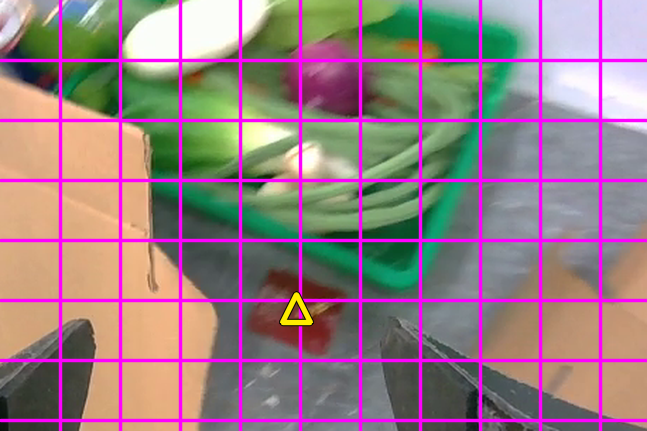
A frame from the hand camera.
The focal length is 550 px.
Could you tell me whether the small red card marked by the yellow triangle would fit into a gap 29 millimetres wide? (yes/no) No
